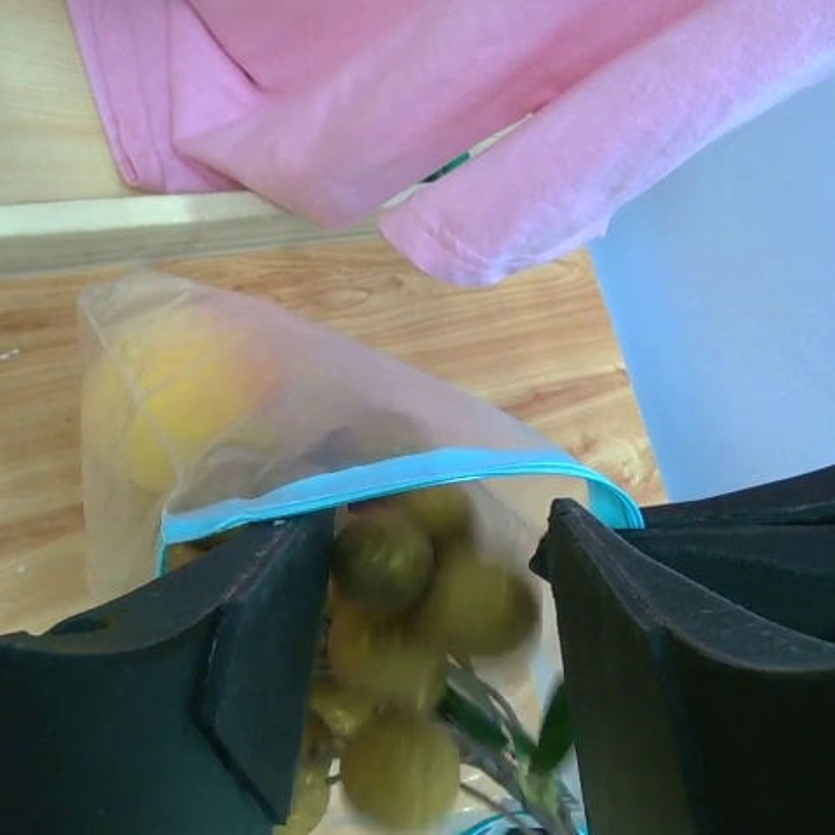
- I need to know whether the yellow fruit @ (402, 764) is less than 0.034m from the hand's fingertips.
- no
